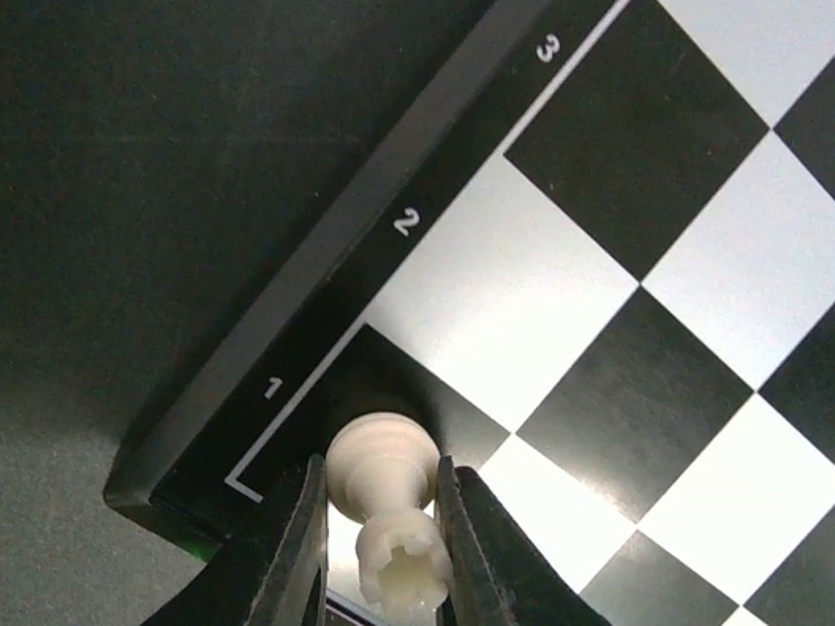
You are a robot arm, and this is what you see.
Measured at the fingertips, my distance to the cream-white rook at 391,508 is 1.4 cm.
